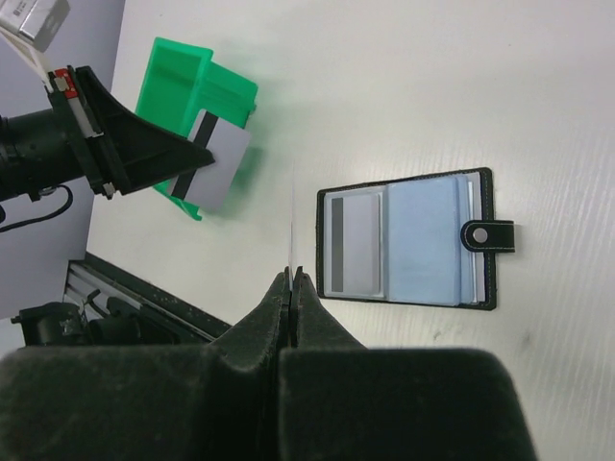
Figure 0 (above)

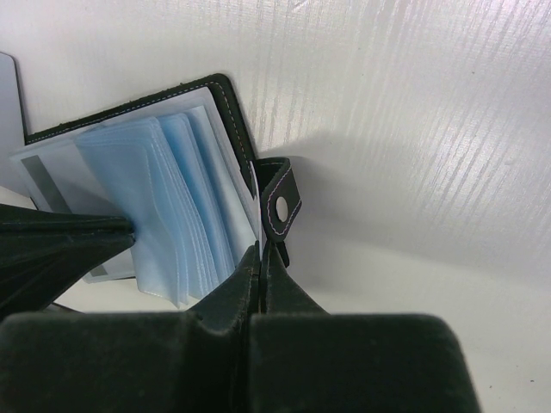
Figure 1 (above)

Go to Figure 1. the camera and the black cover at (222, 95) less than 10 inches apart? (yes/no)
Yes.
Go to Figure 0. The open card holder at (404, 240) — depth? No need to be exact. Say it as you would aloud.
Twelve inches.
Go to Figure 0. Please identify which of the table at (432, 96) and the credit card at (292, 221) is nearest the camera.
The table.
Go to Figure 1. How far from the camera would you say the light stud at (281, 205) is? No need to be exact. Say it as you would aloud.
Five inches.
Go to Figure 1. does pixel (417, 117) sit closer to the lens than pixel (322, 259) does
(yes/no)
Yes.
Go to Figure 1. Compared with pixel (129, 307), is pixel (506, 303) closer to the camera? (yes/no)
Yes.
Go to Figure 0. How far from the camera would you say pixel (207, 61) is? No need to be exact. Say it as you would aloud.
Fourteen inches.
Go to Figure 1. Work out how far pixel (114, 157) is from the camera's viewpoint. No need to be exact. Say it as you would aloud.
Seven inches.
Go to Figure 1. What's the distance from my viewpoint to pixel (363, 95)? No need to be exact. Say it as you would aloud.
Five inches.
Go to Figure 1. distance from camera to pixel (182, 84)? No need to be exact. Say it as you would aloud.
Six inches.
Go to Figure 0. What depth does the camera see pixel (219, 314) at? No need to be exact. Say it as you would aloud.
Eighteen inches.
